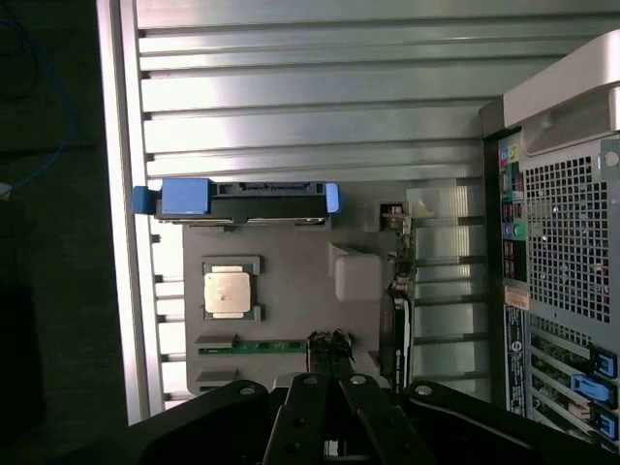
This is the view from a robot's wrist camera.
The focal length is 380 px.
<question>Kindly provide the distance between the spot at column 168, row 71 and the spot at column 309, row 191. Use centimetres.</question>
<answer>24.6 centimetres</answer>
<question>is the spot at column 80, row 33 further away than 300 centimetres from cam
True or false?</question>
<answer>false</answer>
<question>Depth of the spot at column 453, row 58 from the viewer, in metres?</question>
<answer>0.376 metres</answer>
